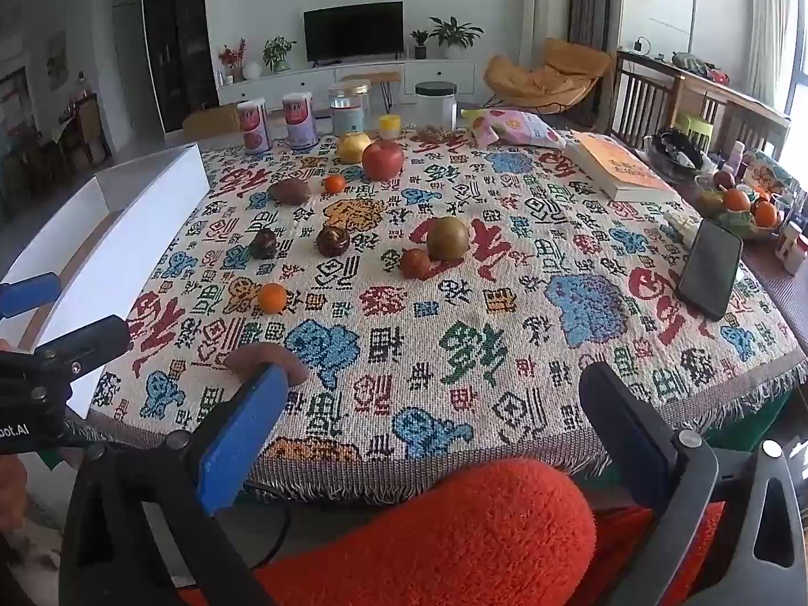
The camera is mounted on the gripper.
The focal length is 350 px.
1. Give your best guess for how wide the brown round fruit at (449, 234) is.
47 mm
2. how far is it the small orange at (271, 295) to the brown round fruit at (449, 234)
198 mm
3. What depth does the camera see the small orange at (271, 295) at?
323 mm
